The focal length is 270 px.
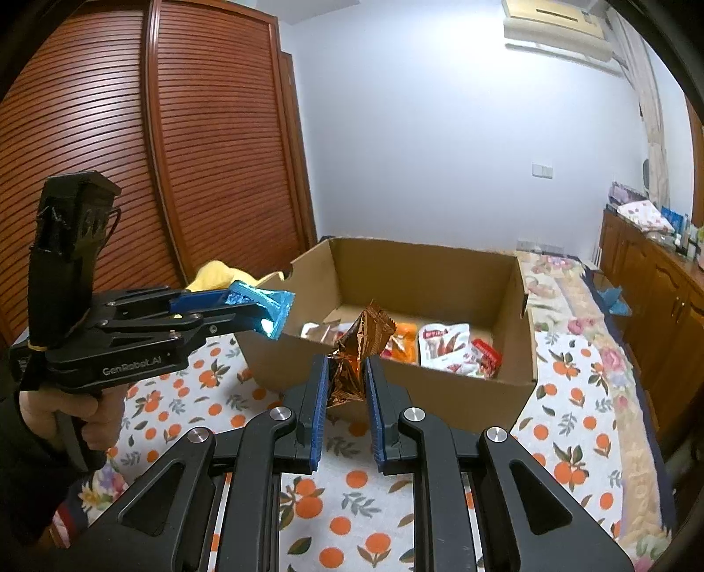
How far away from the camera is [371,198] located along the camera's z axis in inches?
85.29

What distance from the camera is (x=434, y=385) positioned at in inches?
7.28

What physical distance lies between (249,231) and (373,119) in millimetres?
1454

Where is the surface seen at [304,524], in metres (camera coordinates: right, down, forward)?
(-0.036, 0.211, 0.177)

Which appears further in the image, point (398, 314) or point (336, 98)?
point (336, 98)

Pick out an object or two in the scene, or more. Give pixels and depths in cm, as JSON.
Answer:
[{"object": "open cardboard box", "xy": [422, 272], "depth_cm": 40.1}, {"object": "blue foil snack packet", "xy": [276, 309], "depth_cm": 18.7}, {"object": "wooden louvred wardrobe", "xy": [198, 131], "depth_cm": 75.2}, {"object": "copper-brown foil snack packet", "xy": [357, 352], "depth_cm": 12.6}]

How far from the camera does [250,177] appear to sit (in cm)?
104.3

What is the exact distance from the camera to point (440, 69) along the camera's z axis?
4.540 feet

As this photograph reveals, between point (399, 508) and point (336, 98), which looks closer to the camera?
point (399, 508)

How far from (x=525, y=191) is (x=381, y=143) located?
3.841 ft

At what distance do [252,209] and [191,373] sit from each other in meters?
0.89

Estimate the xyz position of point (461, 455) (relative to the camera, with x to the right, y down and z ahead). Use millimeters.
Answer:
(33, 46, 61)

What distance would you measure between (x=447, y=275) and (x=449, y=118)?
5.979 feet

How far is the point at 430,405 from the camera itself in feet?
0.65

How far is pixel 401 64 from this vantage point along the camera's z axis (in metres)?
1.47

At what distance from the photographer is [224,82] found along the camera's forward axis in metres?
0.77

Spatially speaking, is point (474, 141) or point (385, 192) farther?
point (385, 192)

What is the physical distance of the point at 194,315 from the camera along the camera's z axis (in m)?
0.14
